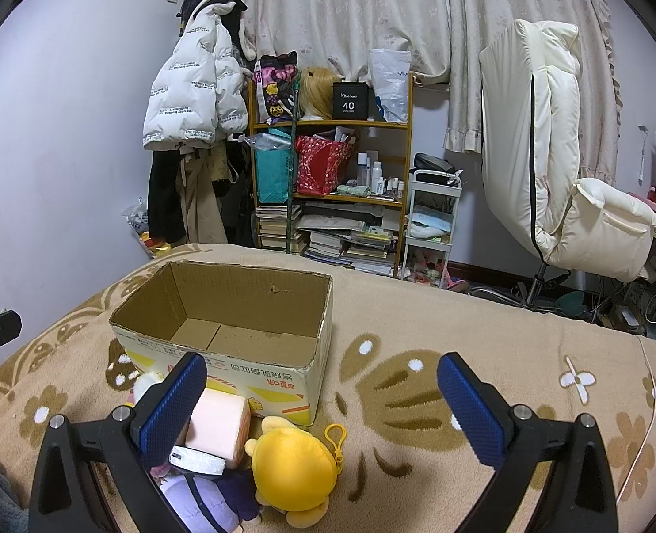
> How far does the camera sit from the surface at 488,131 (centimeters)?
79.6 cm.
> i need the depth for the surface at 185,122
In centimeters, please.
79.0 cm.
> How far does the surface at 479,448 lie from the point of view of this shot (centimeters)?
6.1 cm.
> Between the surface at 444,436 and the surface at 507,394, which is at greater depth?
The surface at 507,394.
